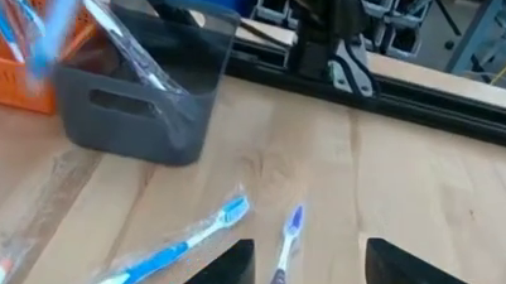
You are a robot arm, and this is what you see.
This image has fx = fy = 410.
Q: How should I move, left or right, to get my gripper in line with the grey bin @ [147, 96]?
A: left
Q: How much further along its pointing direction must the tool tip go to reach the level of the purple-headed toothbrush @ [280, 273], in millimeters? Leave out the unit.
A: 171
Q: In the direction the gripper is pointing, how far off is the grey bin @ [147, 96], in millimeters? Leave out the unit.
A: 223
